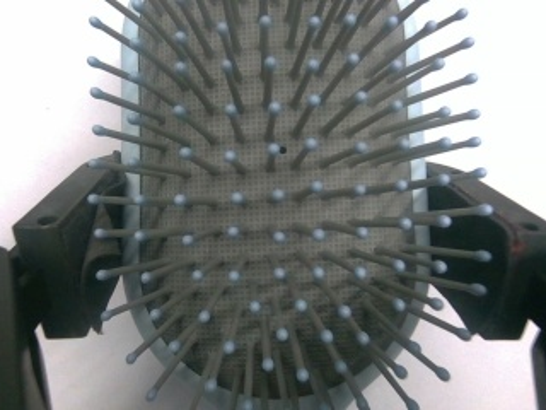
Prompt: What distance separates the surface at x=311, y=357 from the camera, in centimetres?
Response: 10.2 centimetres, roughly.

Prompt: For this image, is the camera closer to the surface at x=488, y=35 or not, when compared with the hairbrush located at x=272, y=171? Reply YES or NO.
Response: NO

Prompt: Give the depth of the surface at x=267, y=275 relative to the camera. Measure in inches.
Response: 4.2 inches or so.

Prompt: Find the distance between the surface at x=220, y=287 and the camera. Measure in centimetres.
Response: 9.9 centimetres or so.

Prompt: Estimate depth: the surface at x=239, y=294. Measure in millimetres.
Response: 106 millimetres.

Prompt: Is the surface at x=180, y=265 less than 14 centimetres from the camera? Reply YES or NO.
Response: YES

